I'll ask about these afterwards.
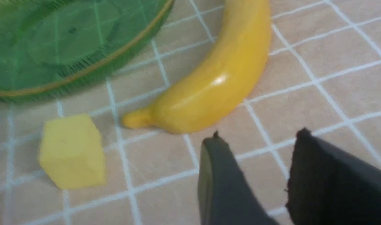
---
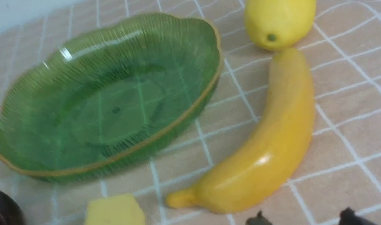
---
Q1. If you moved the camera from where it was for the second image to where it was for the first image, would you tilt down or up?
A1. down

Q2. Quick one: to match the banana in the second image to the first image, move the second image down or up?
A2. up

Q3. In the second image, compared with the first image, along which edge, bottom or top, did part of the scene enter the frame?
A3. top

